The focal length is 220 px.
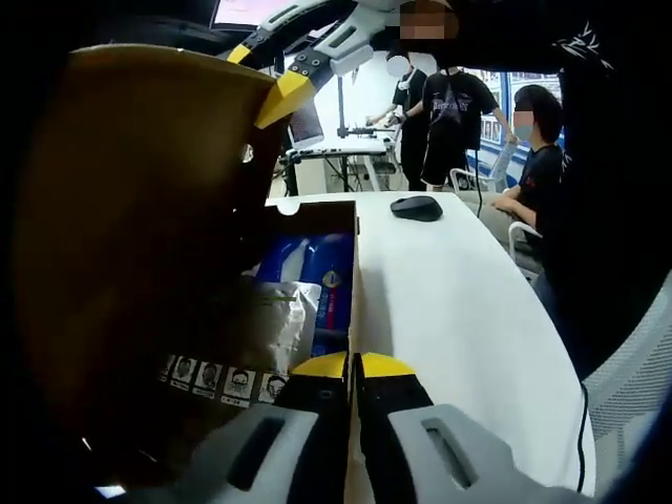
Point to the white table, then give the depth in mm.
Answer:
(462, 305), 211 mm

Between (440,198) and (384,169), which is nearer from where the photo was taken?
(440,198)

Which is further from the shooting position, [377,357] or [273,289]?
[273,289]

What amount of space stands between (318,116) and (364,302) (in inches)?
32.12

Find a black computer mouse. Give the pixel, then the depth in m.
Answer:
(417, 208), 0.376 m

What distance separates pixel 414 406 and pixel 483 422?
116mm

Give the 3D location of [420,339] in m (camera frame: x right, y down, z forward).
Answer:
(0.065, 0.076, 0.184)

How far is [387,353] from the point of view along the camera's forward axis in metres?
0.176

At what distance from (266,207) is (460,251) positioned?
26.7cm

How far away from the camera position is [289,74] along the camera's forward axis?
0.107 meters

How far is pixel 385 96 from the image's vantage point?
2571mm

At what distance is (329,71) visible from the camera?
0.362 ft

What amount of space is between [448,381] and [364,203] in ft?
1.274

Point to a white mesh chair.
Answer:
(630, 387)

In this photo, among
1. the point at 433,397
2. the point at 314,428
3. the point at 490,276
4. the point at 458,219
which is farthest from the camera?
the point at 458,219

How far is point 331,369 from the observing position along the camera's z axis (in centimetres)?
8.9

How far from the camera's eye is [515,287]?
22.0cm

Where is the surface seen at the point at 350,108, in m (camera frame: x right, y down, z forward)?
(0.023, -2.121, 2.694)

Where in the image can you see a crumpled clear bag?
(275, 326)

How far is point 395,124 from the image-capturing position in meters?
1.613

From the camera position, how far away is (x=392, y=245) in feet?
1.049
